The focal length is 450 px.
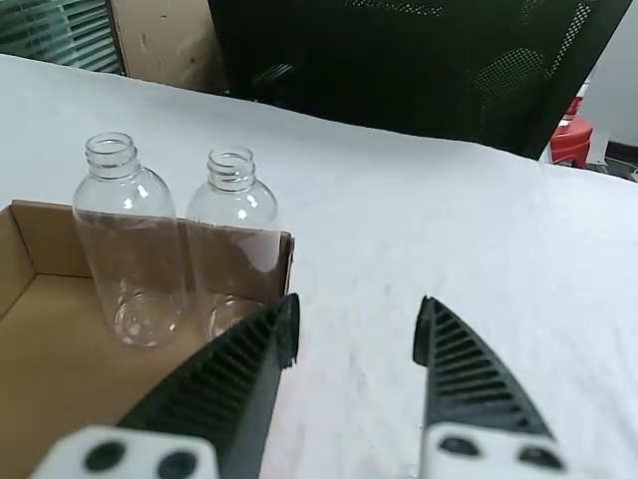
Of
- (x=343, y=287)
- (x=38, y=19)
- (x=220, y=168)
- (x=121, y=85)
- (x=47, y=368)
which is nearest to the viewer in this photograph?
(x=220, y=168)

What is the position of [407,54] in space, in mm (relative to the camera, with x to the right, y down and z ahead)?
(88, -208, 507)

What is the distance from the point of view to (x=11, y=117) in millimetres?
408

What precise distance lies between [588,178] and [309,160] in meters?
0.25

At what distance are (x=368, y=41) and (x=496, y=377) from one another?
0.49m

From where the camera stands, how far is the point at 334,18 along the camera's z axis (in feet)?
1.67

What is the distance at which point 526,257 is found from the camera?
0.32m

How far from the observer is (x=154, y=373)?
0.746ft

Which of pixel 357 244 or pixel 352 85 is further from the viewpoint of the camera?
pixel 352 85

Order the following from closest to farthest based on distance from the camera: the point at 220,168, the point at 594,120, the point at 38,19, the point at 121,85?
the point at 220,168
the point at 121,85
the point at 38,19
the point at 594,120

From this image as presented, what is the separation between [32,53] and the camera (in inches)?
32.96

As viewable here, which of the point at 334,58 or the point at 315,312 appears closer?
the point at 315,312

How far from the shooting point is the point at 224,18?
1.891 ft

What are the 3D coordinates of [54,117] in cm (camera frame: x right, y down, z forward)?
(-25.2, -11.2, 41.3)

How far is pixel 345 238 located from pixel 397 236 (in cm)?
3.9

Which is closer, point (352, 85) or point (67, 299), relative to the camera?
point (67, 299)

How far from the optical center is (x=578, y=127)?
48.10 inches

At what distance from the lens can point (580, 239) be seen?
34.1 cm

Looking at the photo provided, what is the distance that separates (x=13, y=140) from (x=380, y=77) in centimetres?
38.1

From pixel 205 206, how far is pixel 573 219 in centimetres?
30.0

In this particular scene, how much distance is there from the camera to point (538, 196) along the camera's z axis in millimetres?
381

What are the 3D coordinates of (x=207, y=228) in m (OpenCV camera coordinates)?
(-0.053, -0.005, 0.195)

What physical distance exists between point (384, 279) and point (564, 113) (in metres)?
0.35
